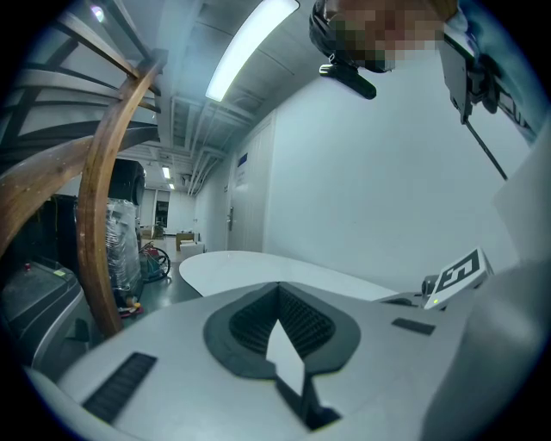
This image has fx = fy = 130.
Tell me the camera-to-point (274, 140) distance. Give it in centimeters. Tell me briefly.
From where the picture was taken, point (274, 140) is about 96.4 centimeters away.
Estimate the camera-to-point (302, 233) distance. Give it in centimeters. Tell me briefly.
In this image, the depth of point (302, 233) is roughly 72.6 centimeters.
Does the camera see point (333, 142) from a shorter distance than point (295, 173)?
yes
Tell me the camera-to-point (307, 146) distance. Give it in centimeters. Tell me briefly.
The estimated depth of point (307, 146) from the camera is 71.9 centimeters.
